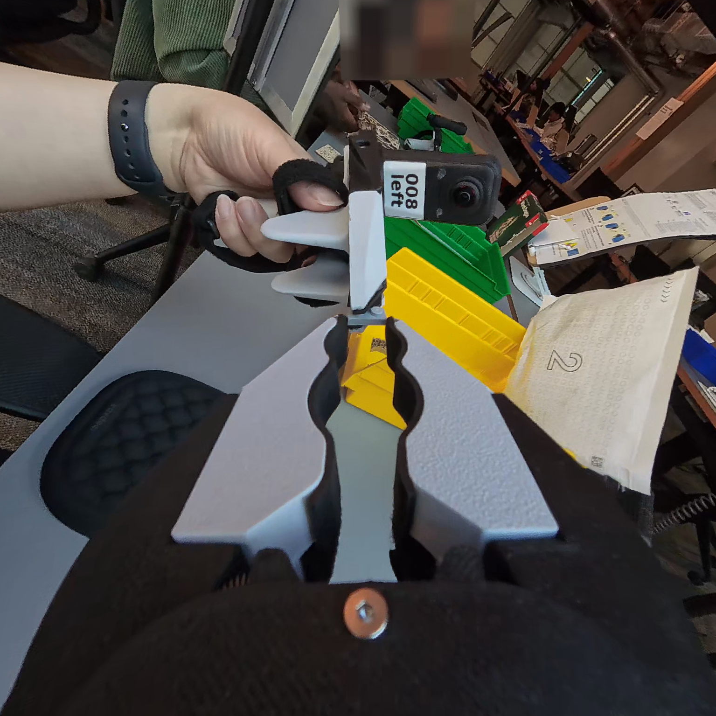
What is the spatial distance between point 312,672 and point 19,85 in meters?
0.32

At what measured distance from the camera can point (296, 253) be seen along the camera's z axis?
9.50 inches

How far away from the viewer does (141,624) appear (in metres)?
0.06

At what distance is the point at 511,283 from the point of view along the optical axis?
103.1 centimetres

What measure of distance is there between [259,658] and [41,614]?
0.815 ft

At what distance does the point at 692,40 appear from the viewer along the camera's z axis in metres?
4.47

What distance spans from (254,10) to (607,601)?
1.975 feet

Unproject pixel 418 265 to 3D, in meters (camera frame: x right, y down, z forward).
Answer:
(0.084, -0.126, 0.503)

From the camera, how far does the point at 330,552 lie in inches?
11.87

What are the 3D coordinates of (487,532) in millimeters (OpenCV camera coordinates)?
(22, 29, 63)

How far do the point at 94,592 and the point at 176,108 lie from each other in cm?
25.2

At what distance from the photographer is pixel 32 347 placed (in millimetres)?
324

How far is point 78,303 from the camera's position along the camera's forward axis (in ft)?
3.53

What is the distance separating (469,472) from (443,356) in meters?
0.04

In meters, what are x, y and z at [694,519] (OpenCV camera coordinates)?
(1.882, 0.896, 2.032)

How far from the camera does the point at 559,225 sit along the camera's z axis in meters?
1.00

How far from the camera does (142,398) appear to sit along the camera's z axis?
286mm

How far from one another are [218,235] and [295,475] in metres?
0.20
